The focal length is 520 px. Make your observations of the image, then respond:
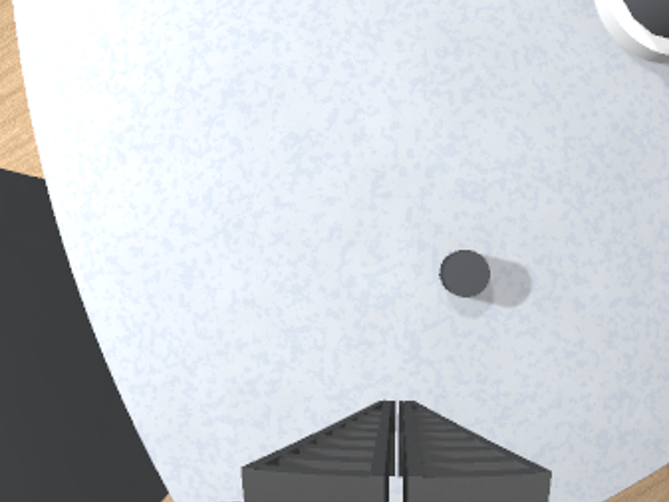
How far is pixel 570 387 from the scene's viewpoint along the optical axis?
0.301m

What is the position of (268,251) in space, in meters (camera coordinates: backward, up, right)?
(-0.314, 0.000, -0.040)

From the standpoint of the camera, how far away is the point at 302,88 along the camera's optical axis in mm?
313

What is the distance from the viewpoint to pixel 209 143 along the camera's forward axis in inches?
12.47

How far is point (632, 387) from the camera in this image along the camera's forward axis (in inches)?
11.73

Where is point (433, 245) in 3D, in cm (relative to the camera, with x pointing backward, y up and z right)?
(-30.7, 0.4, 6.0)

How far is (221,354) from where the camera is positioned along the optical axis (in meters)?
0.316

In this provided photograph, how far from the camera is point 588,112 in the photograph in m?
0.301

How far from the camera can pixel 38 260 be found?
0.702 m

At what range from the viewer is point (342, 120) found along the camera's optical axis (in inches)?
12.26

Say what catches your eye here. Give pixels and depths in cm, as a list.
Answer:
- cap (465,272): 28.8 cm
